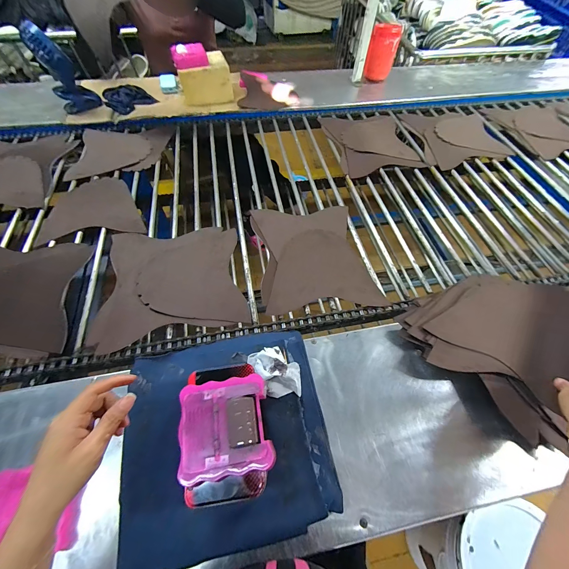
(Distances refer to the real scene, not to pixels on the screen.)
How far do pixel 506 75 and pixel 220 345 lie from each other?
172.6 cm

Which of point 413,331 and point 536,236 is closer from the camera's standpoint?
point 413,331

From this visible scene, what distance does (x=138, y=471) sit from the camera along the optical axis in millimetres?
386

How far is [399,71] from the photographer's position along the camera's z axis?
48.72 inches

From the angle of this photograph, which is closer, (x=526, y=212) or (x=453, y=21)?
(x=526, y=212)

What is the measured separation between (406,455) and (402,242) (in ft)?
1.544

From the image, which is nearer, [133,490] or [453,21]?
[133,490]

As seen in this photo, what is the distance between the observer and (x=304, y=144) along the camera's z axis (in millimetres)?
906

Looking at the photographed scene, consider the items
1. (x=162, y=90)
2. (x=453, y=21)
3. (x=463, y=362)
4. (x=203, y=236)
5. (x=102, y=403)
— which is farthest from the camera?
(x=453, y=21)

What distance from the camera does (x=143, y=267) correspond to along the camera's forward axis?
0.606 meters

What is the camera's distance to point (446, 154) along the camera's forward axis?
89.6 cm

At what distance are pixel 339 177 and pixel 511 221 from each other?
49.9 cm

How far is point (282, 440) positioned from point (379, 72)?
4.497ft

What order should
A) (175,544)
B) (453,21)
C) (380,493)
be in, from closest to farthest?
1. (175,544)
2. (380,493)
3. (453,21)

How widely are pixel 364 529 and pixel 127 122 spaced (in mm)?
1229

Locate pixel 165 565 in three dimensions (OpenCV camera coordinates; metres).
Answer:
(-0.153, 0.362, 0.345)

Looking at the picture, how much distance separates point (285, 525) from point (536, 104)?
5.460 feet

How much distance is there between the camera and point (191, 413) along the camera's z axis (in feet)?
1.079

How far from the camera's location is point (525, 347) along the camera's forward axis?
463 millimetres

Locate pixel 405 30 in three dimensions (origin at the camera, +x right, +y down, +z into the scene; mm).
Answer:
(596, -1246, 1318)

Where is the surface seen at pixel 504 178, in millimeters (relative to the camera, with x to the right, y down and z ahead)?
(709, -342, 863)

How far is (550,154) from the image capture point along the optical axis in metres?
0.924

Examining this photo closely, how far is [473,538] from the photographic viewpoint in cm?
66.3
